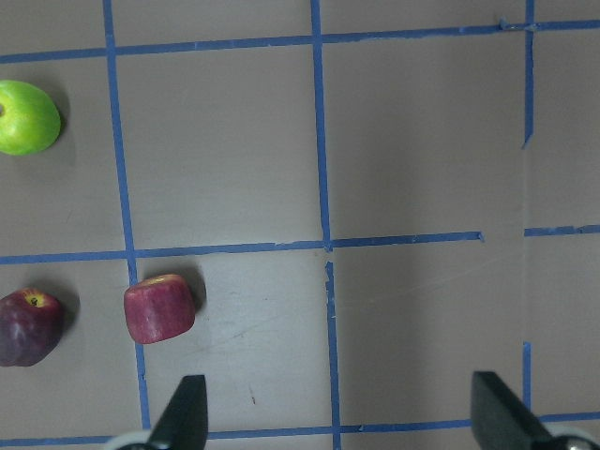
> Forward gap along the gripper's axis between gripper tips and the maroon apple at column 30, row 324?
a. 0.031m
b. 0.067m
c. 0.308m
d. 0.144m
c.
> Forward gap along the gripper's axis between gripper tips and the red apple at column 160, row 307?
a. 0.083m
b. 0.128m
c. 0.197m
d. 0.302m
d.
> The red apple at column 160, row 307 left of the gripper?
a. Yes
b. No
a.
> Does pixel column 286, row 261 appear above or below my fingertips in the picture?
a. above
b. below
a.
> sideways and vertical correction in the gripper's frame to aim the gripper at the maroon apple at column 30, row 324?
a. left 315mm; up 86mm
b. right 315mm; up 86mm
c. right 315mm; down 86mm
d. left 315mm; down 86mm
d.
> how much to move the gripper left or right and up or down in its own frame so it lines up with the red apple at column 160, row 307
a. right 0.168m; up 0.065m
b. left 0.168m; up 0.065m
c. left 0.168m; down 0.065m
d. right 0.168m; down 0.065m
c.
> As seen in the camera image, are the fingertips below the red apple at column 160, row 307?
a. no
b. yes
b.
